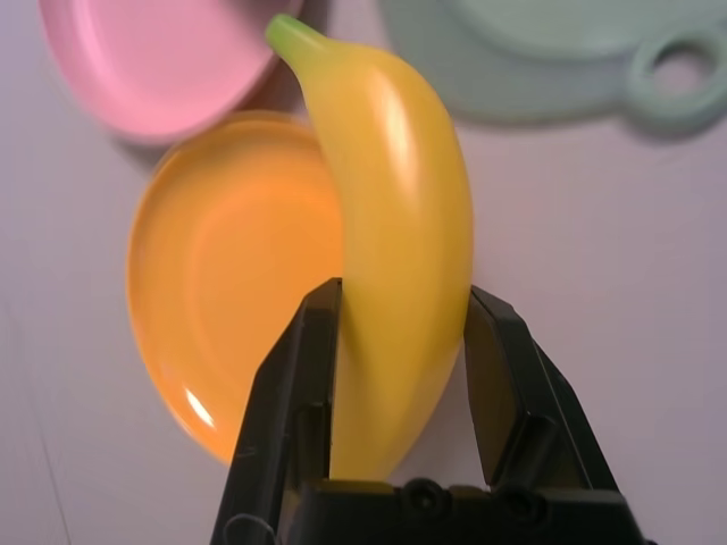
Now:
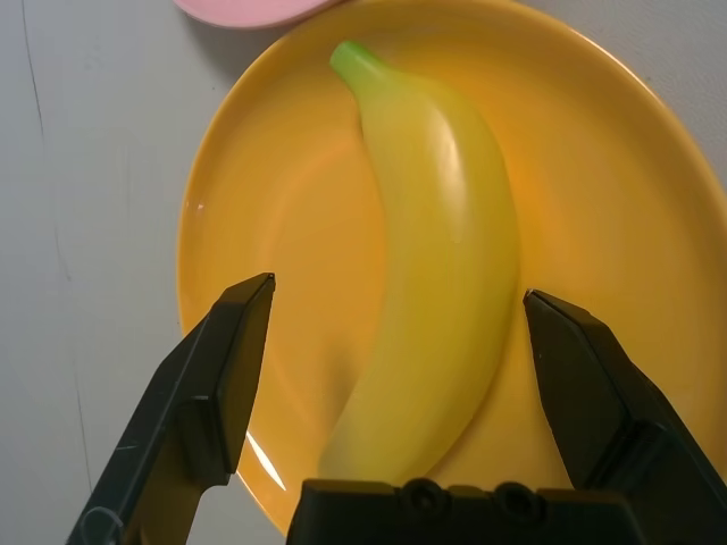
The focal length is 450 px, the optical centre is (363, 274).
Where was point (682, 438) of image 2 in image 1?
on the gripper
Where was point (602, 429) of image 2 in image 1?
on the gripper
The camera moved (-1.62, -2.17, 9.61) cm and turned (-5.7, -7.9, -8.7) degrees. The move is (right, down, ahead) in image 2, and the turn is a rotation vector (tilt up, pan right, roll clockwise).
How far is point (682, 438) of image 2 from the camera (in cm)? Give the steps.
Same point in image 1: it moves with the camera, so can't triangulate
Depth by eye ≈ 7.3 cm
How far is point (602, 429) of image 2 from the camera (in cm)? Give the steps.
Same point in image 1: it moves with the camera, so can't triangulate
Depth by eye ≈ 8.5 cm
